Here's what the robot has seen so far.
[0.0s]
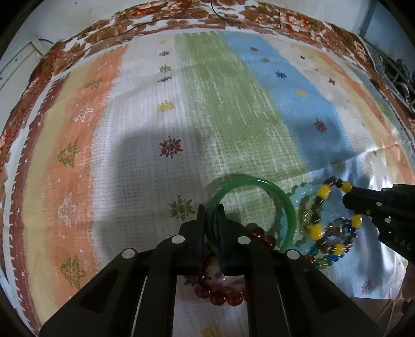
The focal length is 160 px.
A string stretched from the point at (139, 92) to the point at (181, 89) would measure 2 inches.
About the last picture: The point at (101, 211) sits 5 inches from the camera.
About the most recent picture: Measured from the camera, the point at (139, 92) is 7 inches away.
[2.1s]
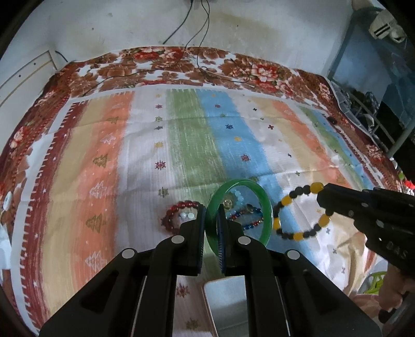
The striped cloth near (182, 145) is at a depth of 14 inches.
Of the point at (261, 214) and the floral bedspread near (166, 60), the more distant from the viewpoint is the floral bedspread near (166, 60).
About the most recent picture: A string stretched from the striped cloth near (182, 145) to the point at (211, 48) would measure 30 inches.
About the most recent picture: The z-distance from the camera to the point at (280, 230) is 11 inches.
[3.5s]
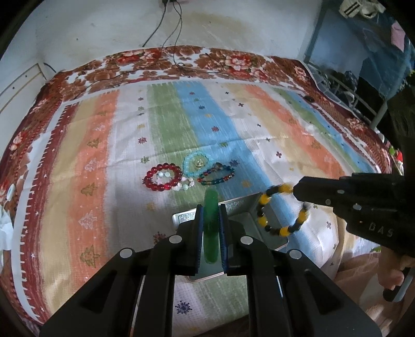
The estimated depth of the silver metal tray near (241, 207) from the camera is 10 inches.
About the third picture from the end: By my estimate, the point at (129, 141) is 6 inches from the camera.
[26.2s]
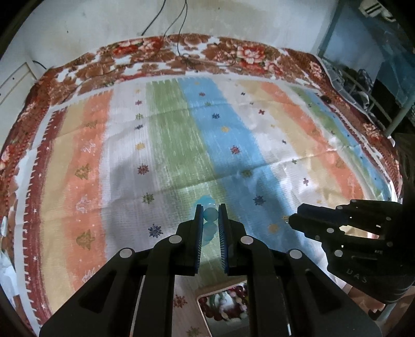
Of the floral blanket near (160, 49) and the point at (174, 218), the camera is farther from the floral blanket near (160, 49).
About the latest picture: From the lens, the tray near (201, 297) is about 7 inches away.
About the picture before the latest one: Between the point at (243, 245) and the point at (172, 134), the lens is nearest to the point at (243, 245).
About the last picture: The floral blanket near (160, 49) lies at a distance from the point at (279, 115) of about 26 inches.
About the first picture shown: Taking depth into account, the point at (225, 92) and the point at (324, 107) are 6 inches apart.
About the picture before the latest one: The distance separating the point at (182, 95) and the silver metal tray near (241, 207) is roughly 18 inches.
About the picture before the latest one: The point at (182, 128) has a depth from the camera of 16 inches.
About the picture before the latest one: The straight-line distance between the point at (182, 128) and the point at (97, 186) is 10 inches.
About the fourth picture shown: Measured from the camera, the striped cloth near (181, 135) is 13 inches away.
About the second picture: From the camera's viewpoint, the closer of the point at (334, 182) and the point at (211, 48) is the point at (334, 182).
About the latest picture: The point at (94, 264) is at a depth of 7 inches.
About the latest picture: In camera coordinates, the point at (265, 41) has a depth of 30 inches.
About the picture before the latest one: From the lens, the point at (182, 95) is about 20 inches away.
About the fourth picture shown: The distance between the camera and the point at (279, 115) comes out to 17 inches.
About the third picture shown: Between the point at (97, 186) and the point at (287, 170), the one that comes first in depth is the point at (97, 186).
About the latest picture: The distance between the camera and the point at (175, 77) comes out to 19 inches.
